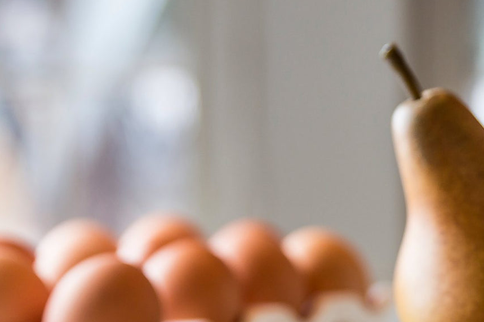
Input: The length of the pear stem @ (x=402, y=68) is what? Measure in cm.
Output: 2.1 centimetres
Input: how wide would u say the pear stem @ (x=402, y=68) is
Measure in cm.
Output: 0.5 centimetres
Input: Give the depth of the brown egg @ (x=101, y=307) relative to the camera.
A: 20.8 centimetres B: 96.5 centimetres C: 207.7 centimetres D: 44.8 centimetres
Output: D
